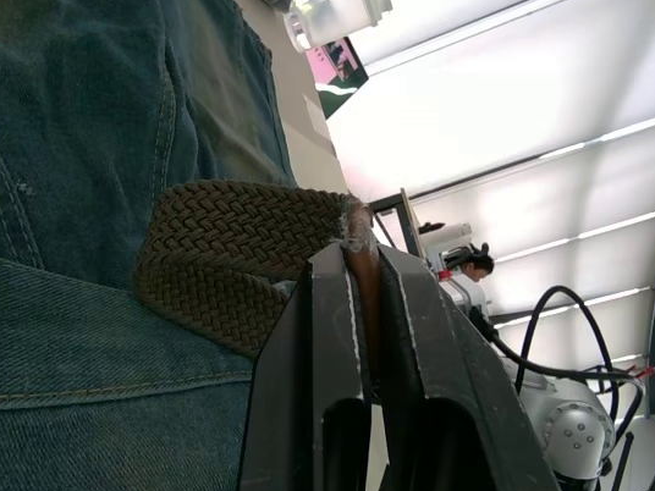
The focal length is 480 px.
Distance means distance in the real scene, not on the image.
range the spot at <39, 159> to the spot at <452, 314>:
164mm
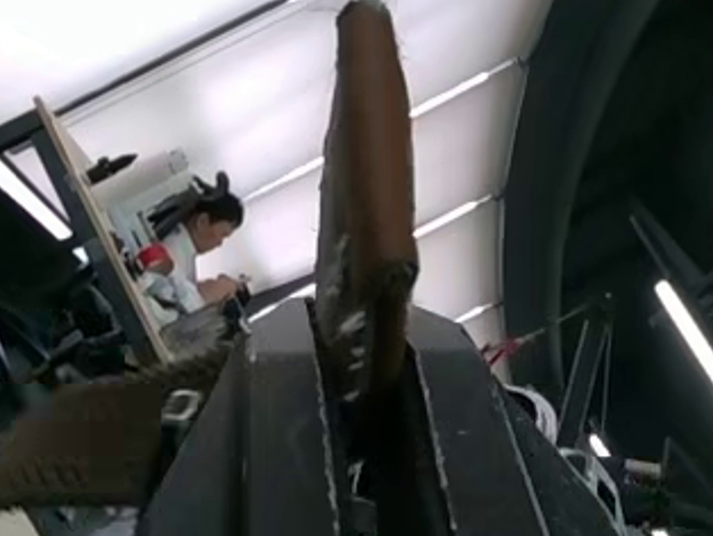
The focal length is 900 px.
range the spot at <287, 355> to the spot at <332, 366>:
4mm
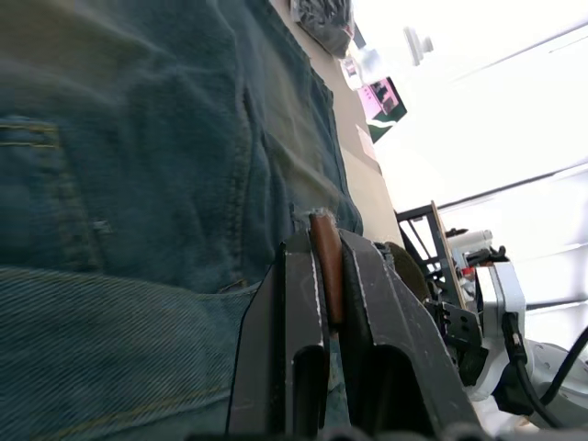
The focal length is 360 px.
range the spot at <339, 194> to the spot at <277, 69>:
139mm
